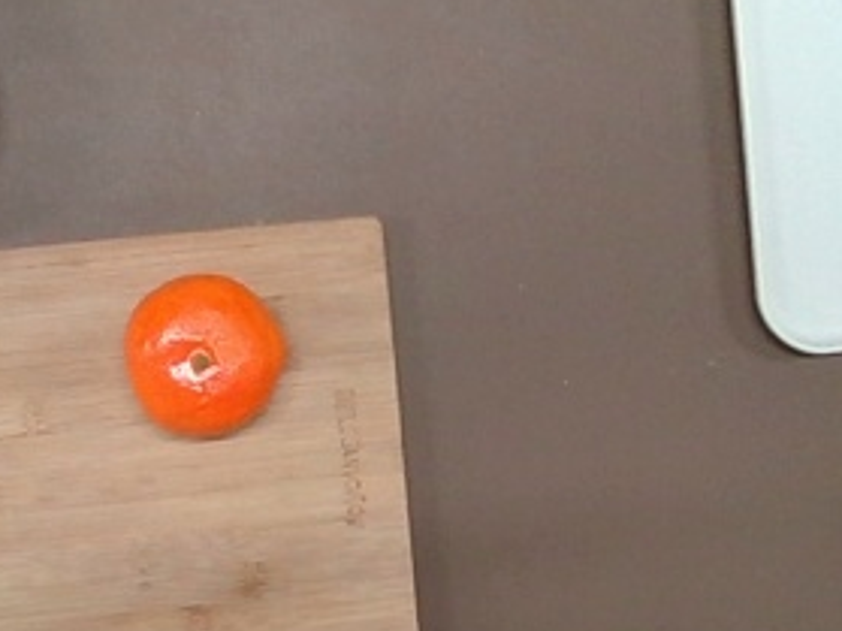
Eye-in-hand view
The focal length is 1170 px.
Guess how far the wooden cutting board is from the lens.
About 58.1 cm
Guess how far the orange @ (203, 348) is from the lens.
About 51.6 cm
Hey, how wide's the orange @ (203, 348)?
About 7.0 cm
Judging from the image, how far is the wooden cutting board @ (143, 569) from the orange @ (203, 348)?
About 13.1 cm
